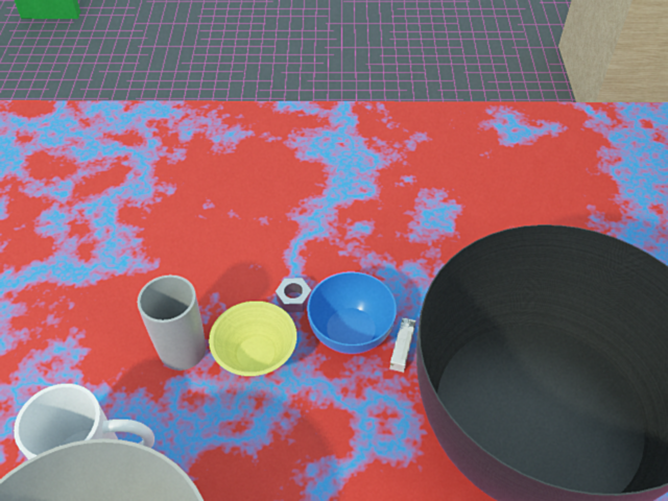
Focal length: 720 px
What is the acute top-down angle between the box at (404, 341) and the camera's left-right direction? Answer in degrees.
approx. 74°

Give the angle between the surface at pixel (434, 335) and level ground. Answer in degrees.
approx. 74°

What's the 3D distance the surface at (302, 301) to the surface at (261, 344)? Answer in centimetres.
approx. 6.2 cm

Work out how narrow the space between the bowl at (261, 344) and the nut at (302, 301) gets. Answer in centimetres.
approx. 2.6 cm

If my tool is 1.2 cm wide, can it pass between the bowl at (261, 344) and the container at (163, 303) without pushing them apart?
nope

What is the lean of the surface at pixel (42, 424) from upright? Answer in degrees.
approx. 0°

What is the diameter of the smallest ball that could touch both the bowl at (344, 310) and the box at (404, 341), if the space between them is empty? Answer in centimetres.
approx. 1.2 cm

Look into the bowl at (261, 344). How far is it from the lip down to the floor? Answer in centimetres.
approx. 3.0 cm

